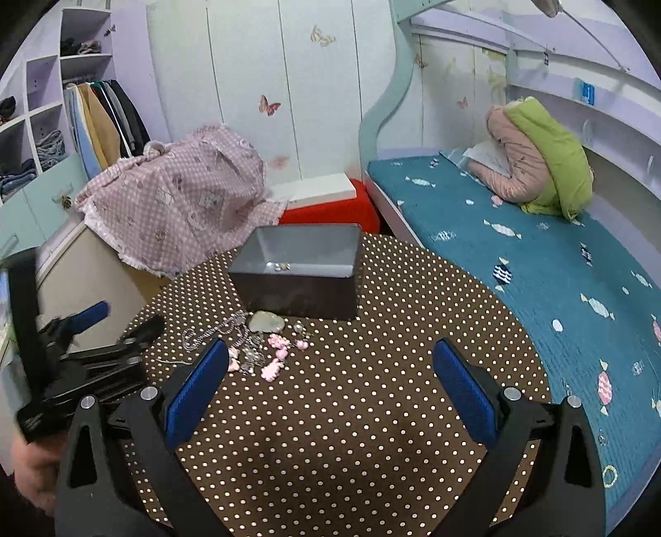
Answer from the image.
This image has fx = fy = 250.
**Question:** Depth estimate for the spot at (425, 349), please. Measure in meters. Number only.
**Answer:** 0.242

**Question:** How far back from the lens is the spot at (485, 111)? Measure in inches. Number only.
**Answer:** 50.1

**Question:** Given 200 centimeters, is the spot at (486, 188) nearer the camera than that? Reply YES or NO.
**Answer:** YES

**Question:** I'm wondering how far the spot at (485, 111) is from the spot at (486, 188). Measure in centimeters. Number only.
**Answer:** 73.0

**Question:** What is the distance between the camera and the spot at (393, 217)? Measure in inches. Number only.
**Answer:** 44.0

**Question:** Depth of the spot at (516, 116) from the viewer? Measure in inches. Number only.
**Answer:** 32.1

